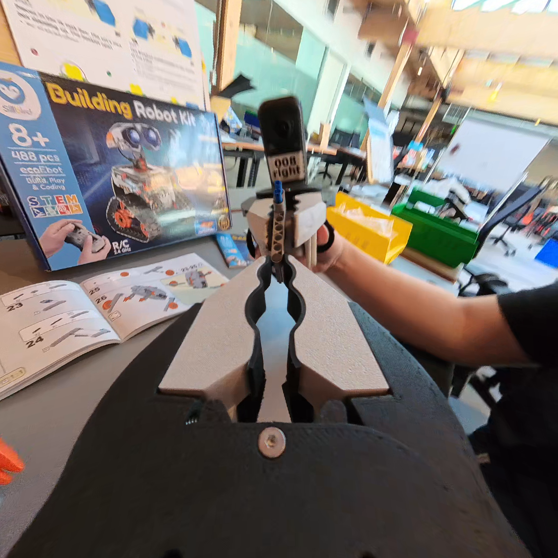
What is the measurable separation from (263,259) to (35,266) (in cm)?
39.0

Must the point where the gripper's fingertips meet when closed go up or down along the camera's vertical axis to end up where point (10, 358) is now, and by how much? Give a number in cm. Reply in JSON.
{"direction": "down", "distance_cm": 8.8}

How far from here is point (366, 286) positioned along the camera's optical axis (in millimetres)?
340

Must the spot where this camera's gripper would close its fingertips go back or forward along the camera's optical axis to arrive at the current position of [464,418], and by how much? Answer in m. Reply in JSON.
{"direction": "forward", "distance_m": 0.270}

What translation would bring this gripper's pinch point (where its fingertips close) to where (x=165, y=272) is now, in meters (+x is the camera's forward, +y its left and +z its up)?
(0.233, 0.187, -0.004)

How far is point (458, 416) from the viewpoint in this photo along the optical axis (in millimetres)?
426

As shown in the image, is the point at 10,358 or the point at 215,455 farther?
the point at 10,358

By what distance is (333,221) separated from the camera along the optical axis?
1.912 feet

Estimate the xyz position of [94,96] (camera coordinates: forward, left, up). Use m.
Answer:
(0.306, 0.241, 0.238)

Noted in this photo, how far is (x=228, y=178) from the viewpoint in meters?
3.38

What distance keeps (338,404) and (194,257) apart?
0.43 meters

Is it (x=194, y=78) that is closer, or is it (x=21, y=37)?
(x=21, y=37)

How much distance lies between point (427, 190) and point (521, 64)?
635.2cm

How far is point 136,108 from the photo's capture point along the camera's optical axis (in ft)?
1.13

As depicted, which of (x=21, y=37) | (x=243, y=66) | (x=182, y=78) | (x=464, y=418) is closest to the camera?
(x=21, y=37)

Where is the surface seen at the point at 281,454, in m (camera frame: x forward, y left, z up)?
(0.049, -0.001, -0.037)

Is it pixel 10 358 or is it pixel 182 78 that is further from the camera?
pixel 182 78

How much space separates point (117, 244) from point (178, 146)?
0.644ft

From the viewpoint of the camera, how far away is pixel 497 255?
166.19 inches

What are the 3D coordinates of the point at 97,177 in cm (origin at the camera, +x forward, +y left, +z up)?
(32.1, 24.9, 14.0)

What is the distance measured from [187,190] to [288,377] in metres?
0.43

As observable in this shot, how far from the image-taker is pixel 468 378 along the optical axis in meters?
1.10

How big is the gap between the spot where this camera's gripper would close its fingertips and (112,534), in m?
0.13

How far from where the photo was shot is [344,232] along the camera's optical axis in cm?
57.2

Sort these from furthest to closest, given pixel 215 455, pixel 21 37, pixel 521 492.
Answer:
pixel 21 37, pixel 521 492, pixel 215 455

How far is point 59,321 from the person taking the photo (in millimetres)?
252

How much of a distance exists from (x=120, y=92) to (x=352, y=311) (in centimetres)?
44.0
